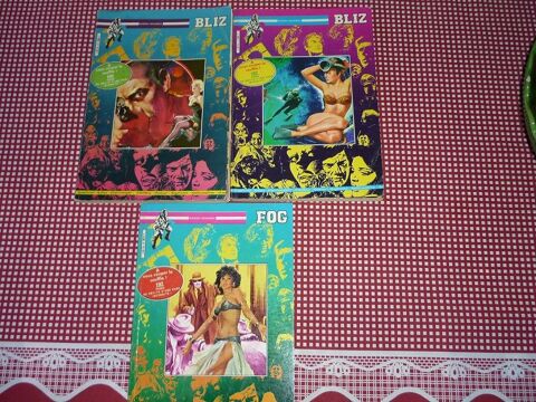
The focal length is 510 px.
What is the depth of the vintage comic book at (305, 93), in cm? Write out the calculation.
Endpoints: (305, 10), (305, 198)
Actual span ≈ 16.7 cm
Span in the image = 198 - 10 = 188 px
Distance from the camera = focal length * actual span / span in the image = 510 * 16.7 / 188 = 45.3 cm
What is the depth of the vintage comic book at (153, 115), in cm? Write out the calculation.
Endpoints: (153, 10), (153, 200)
Actual span ≈ 16.9 cm
Span in the image = 200 - 10 = 190 px
Distance from the camera = focal length * actual span / span in the image = 510 * 16.9 / 190 = 45.4 cm
